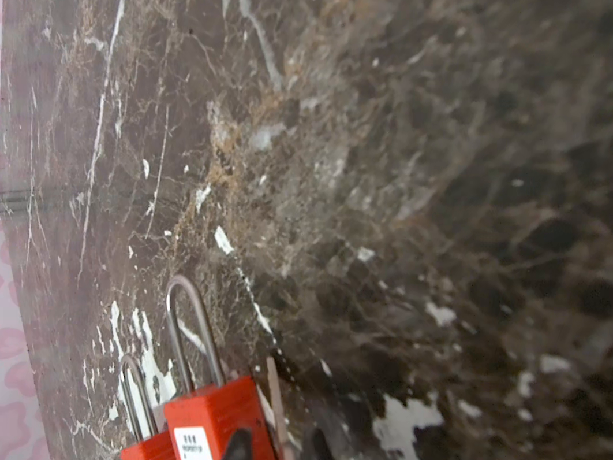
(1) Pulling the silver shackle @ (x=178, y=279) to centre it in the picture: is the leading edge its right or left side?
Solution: Right.
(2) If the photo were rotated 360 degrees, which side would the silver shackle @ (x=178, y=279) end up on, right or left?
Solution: Left.
